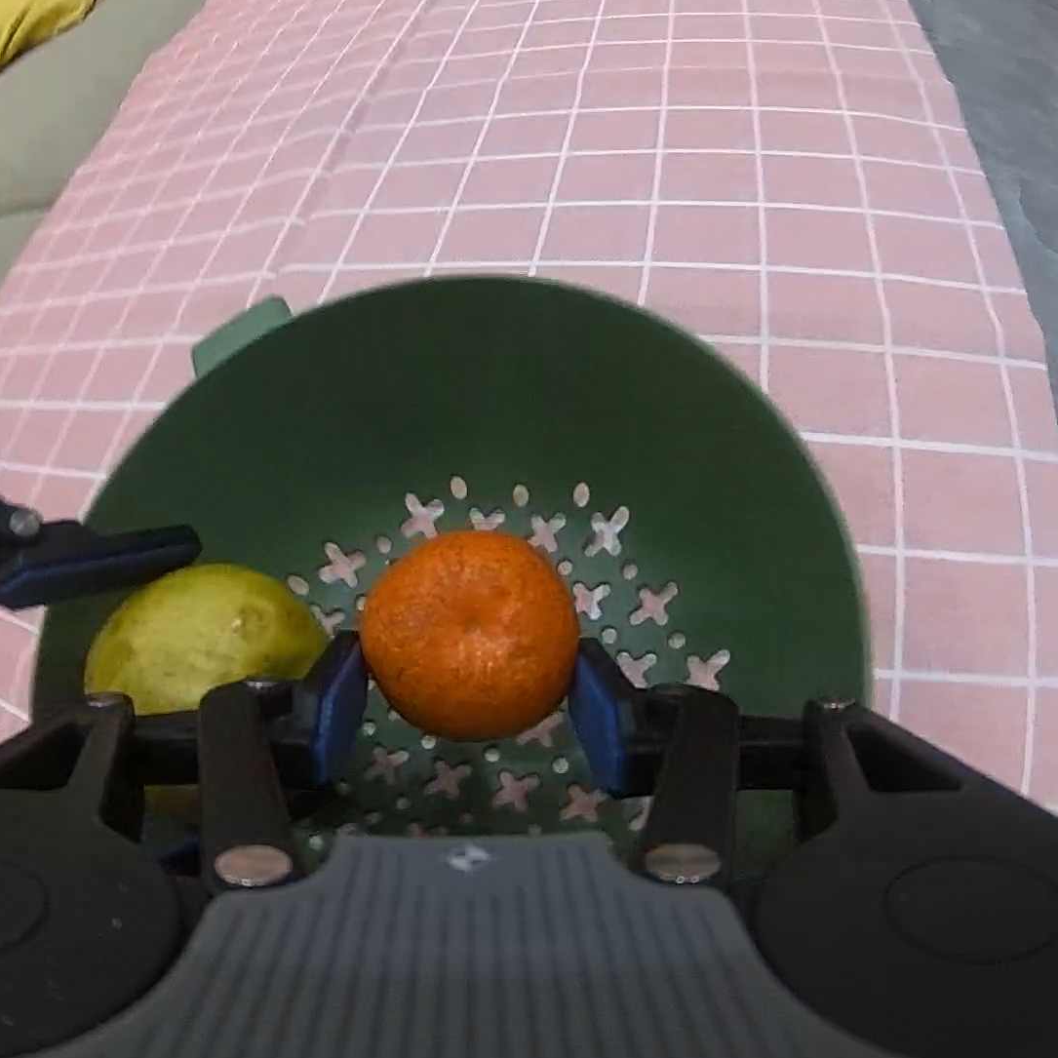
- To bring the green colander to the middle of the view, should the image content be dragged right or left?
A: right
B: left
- A
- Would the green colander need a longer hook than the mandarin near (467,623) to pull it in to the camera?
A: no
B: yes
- B
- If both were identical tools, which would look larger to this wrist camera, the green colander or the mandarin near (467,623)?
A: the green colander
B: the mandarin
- B
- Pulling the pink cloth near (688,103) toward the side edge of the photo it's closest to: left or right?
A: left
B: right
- B
